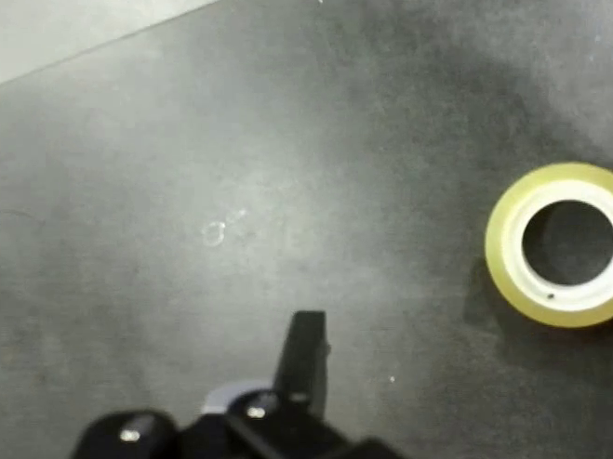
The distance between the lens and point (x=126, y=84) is 9.6 inches.
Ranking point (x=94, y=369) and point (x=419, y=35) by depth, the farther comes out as point (x=94, y=369).
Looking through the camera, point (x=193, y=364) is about 9.5 inches away.
